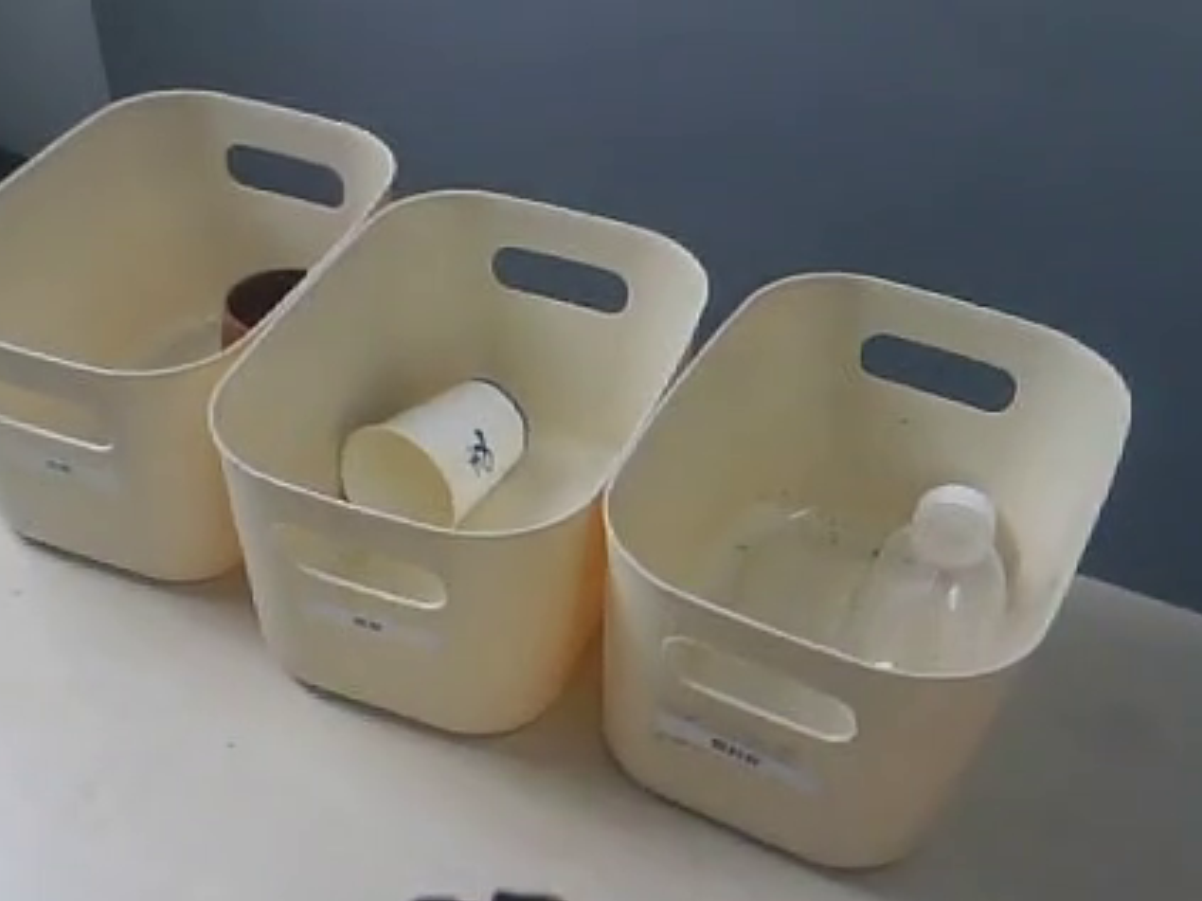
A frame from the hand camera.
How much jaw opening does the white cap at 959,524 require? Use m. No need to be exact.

0.04 m.

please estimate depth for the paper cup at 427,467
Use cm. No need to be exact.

70 cm.

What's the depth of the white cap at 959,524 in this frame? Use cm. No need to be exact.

62 cm.

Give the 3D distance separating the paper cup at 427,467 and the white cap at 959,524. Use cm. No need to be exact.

25 cm.

